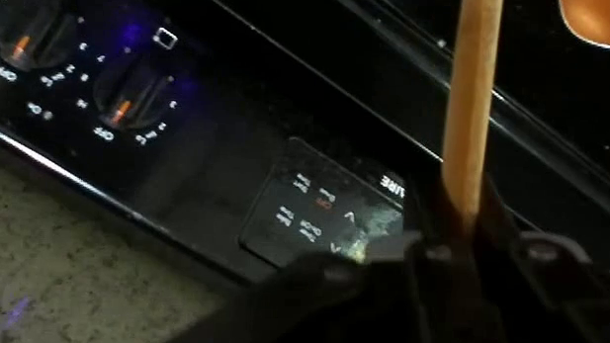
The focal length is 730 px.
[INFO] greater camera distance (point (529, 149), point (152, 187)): point (529, 149)
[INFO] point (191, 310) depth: 607 mm
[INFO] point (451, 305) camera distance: 105 mm
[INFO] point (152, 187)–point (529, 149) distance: 404 mm
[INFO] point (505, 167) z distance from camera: 718 mm
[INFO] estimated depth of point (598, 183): 762 mm
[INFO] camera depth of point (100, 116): 489 mm
